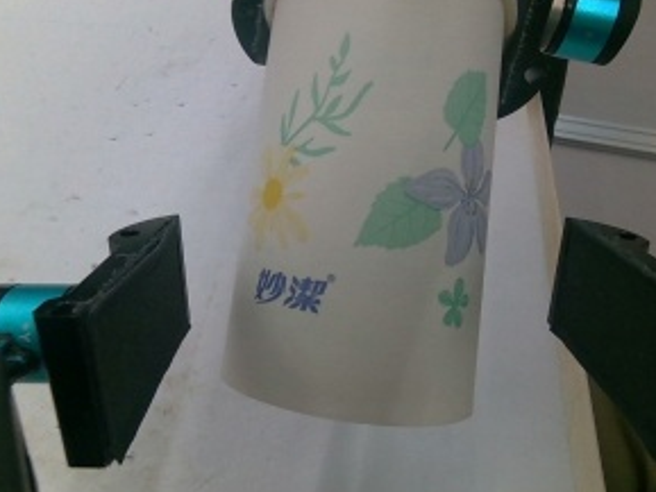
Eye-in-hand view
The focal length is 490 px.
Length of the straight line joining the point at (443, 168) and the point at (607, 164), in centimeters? 118.9 cm.
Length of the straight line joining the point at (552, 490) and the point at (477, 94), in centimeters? 14.4 cm.
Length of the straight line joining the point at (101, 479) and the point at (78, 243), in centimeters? 10.6 cm.
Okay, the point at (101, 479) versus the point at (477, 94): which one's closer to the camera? The point at (477, 94).
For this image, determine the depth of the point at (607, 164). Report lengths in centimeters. 109.7 cm.
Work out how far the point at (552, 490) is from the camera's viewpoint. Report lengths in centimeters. 16.8 cm.
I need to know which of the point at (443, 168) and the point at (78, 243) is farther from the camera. The point at (78, 243).
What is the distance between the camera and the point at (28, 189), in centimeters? 24.5 cm.
